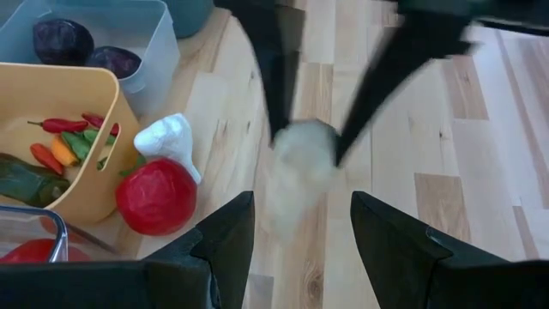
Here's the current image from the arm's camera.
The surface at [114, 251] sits 26.4 cm from the camera.
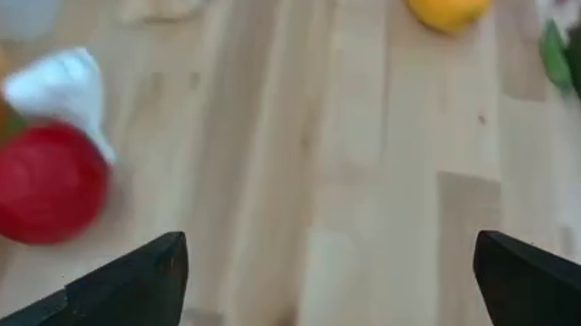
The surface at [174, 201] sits 28.9 cm from the camera.
